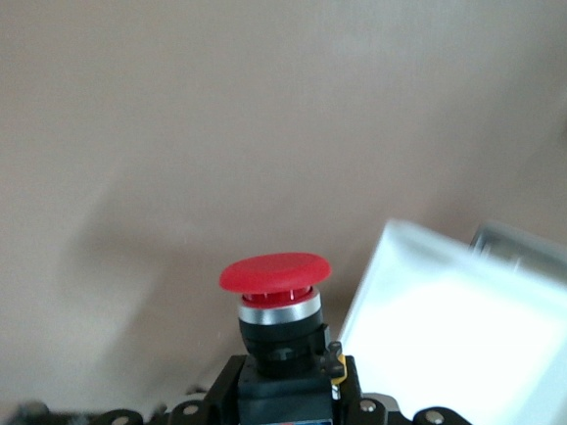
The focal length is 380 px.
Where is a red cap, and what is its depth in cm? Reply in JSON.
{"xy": [275, 271], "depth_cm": 13.2}
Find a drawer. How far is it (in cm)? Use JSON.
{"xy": [470, 343], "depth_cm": 25.5}
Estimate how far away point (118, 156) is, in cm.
37.7
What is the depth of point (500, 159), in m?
0.358
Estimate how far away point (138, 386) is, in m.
0.436
